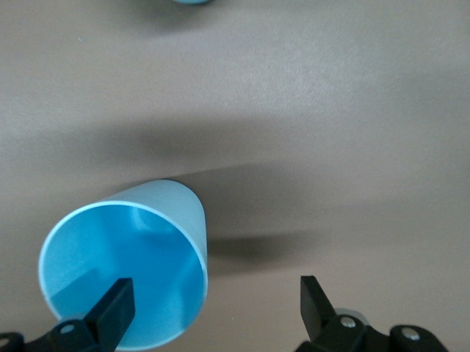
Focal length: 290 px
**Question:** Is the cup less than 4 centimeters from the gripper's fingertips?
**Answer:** No.

